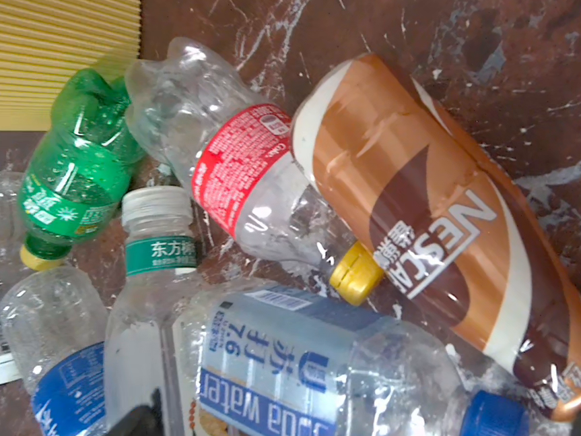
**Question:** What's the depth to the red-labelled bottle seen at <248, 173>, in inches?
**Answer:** 8.2

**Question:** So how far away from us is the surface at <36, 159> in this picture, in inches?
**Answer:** 12.9

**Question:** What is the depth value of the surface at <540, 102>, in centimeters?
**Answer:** 17.0

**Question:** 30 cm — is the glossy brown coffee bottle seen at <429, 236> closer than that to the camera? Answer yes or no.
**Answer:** Yes

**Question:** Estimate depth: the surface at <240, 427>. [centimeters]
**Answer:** 22.0

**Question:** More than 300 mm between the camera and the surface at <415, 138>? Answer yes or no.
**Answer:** No

